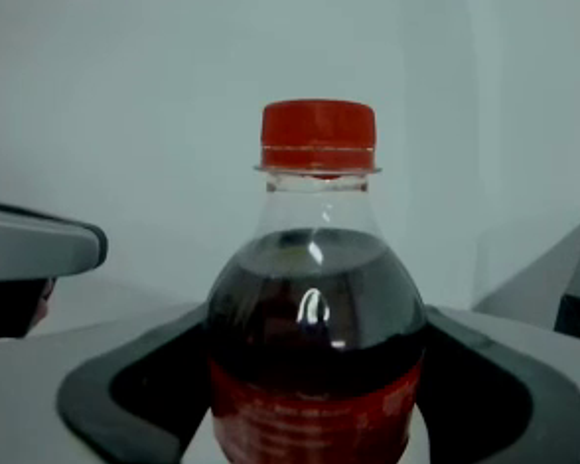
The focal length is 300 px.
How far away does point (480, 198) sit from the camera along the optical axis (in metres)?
0.418

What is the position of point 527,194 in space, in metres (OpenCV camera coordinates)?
(0.387, -0.044, 0.398)

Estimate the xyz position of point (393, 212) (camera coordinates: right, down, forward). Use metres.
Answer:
(0.192, -0.033, 0.532)

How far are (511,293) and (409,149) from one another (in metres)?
0.326

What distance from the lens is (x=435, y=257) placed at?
0.507 meters

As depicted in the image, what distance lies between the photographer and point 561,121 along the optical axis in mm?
320

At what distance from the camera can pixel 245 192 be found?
39.0 cm

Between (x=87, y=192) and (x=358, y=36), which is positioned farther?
(x=358, y=36)

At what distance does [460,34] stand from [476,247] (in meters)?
0.357

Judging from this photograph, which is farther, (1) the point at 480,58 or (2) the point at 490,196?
(2) the point at 490,196

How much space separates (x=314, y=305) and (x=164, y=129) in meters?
0.318

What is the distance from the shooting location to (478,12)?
340 millimetres

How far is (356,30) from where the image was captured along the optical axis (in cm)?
40.9

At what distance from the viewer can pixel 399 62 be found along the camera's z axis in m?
0.466

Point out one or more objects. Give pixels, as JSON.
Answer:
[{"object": "bottle", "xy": [316, 352]}]

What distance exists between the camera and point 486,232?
1.454ft

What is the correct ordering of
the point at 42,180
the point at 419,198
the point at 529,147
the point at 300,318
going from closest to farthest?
the point at 300,318 → the point at 42,180 → the point at 529,147 → the point at 419,198

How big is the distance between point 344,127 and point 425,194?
48.0 cm
